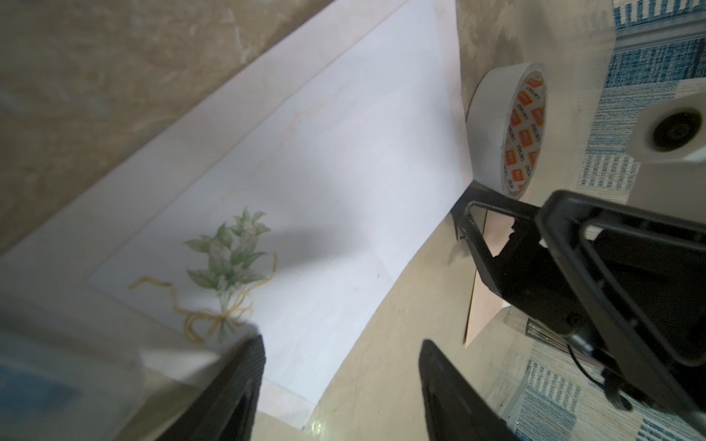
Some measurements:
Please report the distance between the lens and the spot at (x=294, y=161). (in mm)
92
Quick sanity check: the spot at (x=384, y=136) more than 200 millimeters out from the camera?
No
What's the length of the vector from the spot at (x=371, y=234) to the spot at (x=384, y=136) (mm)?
46
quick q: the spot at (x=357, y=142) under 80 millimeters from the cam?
No
